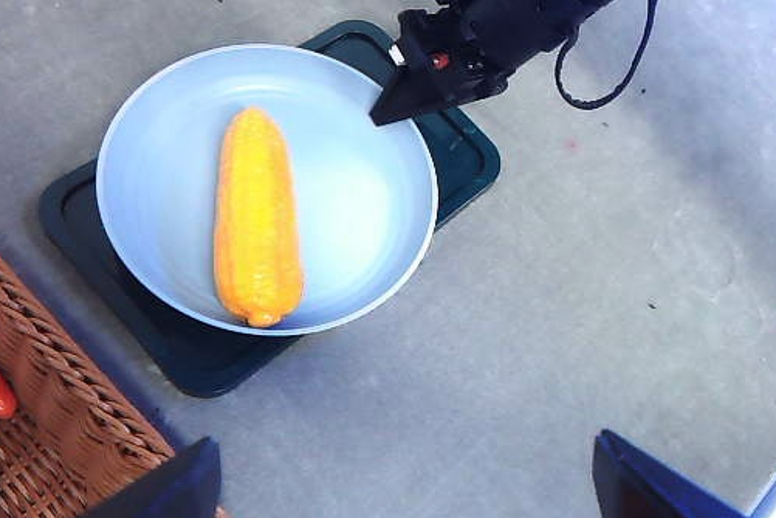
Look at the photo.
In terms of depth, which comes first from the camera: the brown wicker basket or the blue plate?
The brown wicker basket is the nearer one.
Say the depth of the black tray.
Approximately 505 millimeters.
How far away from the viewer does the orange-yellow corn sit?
396 millimeters or so.
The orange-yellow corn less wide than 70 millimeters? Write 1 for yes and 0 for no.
1
